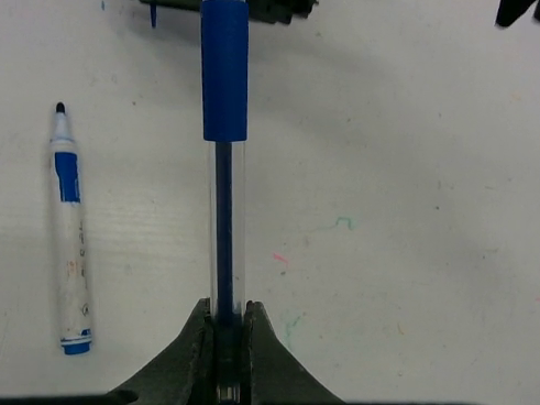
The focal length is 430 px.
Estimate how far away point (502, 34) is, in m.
0.43
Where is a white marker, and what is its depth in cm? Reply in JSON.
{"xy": [73, 292], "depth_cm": 22.3}
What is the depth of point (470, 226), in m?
0.38
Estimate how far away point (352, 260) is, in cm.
31.8
